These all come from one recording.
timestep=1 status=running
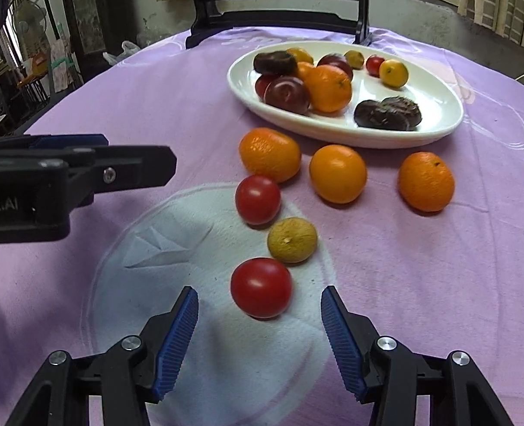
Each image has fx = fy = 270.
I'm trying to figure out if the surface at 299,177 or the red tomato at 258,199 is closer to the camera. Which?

The red tomato at 258,199.

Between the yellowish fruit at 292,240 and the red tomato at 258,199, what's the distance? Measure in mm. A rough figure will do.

34 millimetres.

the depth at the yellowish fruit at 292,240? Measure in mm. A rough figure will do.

137 millimetres.

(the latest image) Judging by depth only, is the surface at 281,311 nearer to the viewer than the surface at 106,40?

Yes.

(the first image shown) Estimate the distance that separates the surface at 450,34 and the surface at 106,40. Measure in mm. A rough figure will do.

1700 millimetres.

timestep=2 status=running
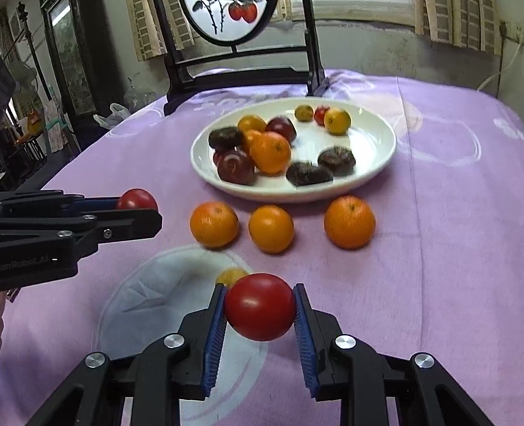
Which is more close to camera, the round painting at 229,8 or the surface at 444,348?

The surface at 444,348.

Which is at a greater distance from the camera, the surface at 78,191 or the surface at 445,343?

The surface at 78,191.

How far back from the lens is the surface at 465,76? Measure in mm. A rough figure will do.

725 millimetres.

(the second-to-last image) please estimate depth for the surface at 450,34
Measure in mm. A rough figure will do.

640 millimetres.

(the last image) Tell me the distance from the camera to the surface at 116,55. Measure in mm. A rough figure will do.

1284 millimetres.

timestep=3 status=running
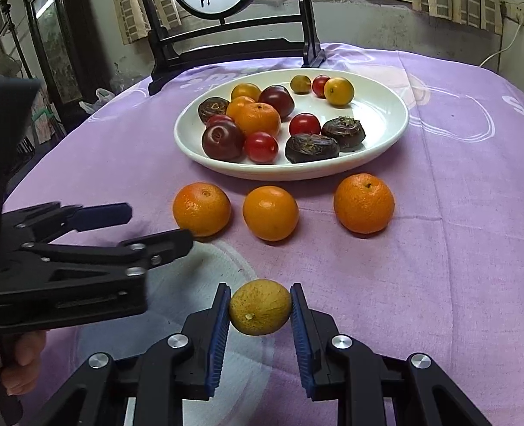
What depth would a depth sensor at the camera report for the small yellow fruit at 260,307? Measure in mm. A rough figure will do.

103 millimetres.

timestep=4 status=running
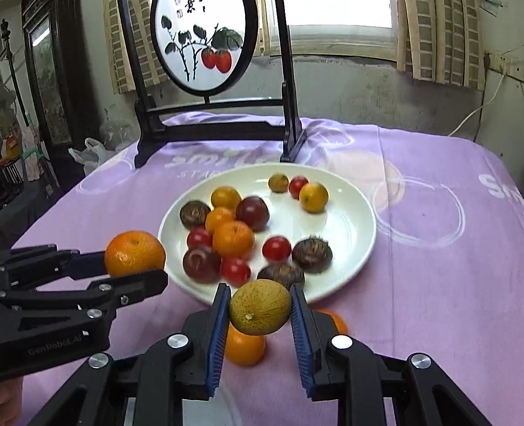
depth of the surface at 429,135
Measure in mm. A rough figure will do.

479 millimetres.

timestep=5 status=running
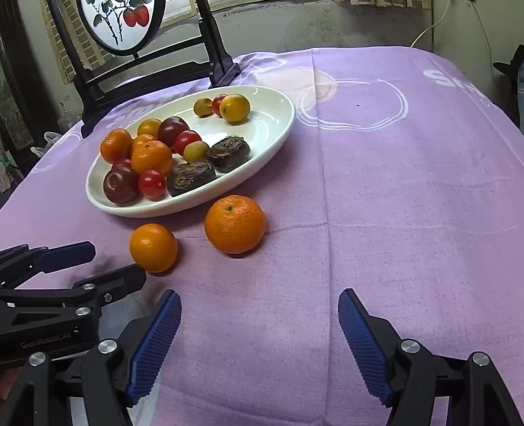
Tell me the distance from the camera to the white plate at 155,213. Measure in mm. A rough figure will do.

206 millimetres.

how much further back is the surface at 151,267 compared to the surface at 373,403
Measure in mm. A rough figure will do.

80 millimetres.

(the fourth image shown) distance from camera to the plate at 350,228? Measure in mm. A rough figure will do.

305 millimetres.

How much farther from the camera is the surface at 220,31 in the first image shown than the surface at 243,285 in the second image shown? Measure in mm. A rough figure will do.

416 millimetres.

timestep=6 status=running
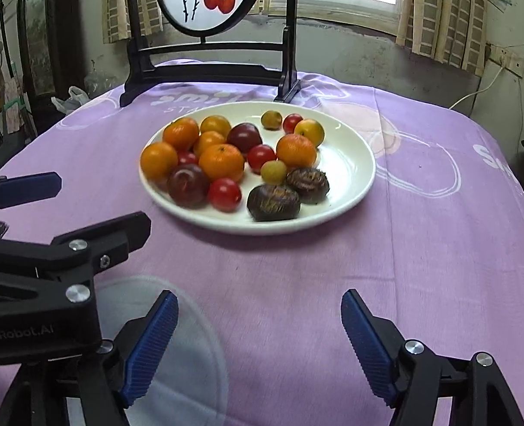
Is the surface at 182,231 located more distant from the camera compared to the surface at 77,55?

No.

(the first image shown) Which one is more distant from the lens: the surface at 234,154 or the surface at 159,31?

The surface at 159,31.

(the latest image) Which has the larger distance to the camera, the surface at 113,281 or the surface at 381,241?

The surface at 381,241.

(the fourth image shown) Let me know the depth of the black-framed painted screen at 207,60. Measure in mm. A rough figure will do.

427 millimetres.

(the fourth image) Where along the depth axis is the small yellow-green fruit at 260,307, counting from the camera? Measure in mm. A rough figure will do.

103 millimetres.

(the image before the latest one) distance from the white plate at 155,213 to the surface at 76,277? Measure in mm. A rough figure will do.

114 millimetres.

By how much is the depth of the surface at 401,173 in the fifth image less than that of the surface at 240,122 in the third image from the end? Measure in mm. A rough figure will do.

296 millimetres.

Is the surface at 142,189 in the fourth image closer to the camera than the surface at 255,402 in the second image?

No.

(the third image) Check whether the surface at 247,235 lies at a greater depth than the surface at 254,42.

No.

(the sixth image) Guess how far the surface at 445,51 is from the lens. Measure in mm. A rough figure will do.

584 millimetres.

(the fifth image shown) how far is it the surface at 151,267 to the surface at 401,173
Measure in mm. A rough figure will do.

219 millimetres.

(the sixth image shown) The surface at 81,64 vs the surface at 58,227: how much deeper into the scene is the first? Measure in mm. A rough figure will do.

913 millimetres.

